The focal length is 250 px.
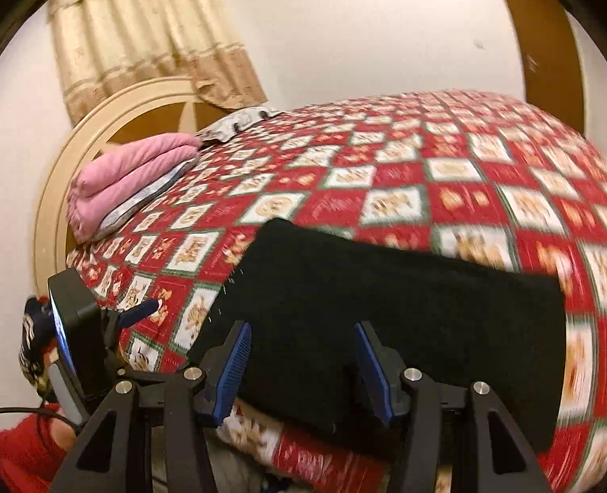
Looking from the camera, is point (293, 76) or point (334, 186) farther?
point (293, 76)

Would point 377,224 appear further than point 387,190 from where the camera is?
No

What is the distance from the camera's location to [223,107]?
4.729 ft

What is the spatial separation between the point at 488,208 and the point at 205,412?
12.05 inches

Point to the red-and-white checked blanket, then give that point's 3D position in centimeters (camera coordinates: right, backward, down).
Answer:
(437, 172), at (20.0, -31.5, -11.4)

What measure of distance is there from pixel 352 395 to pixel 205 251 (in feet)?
0.900

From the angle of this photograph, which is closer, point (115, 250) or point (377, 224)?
point (377, 224)

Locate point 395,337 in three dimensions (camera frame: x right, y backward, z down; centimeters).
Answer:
(6.2, -14.7, 6.0)

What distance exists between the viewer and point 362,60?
1.700m

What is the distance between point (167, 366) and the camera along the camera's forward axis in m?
0.221

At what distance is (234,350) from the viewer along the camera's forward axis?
0.291 ft

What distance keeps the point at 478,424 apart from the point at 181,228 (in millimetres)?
481

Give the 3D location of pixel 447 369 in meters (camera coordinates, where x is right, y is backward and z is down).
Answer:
(0.088, -0.115, 0.072)

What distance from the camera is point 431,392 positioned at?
5.9cm

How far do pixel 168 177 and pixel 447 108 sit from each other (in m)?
1.043

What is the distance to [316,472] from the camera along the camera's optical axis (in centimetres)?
12.2

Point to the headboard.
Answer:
(61, 158)

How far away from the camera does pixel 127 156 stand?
0.632 metres

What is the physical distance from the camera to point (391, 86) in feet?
5.845
